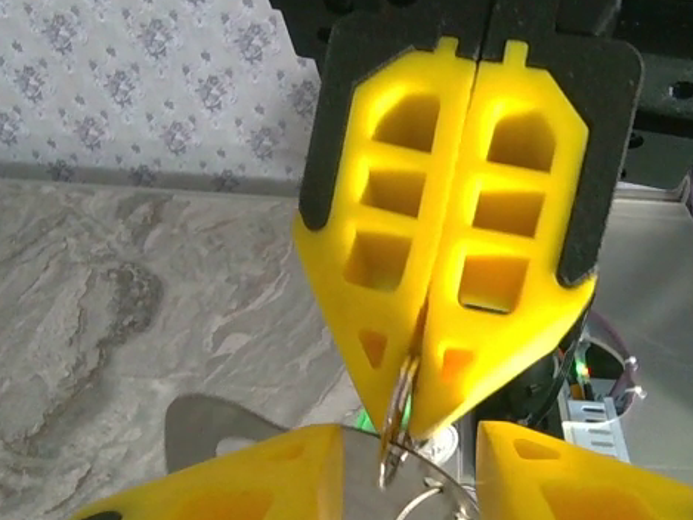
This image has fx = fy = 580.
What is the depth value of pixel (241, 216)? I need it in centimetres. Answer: Looks like 68.3 centimetres.
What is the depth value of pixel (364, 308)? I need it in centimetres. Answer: Looks like 9.7 centimetres.
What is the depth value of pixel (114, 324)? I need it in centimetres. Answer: Looks like 55.5 centimetres.
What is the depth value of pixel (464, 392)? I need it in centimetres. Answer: Looks like 9.4 centimetres.
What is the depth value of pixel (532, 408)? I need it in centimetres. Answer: Looks like 45.9 centimetres.
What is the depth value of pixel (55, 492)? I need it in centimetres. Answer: Looks like 42.8 centimetres.
